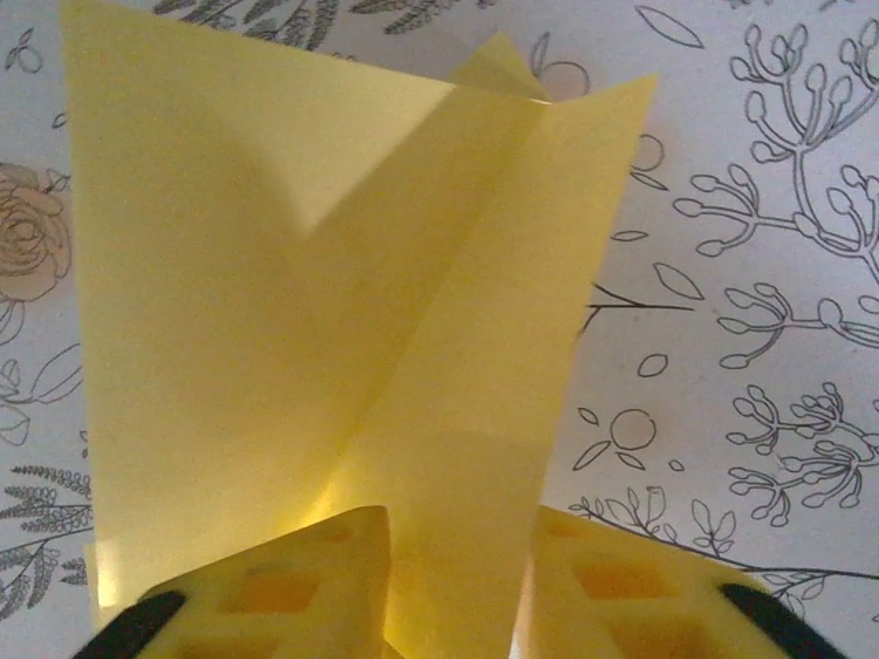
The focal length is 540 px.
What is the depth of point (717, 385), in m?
0.107
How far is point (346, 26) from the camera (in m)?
0.104
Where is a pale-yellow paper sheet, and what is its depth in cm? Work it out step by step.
Position in the image: (337, 254)
Edge pixels: (80, 306), (566, 376)
Apparent size = √((566 - 80)² + (376 - 306)²) = 491 px
True size ≈ 10.5 cm
Depth = focal length · true size / apparent size = 540 · 10.5 / 491 = 11.5 cm
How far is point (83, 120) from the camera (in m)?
0.110
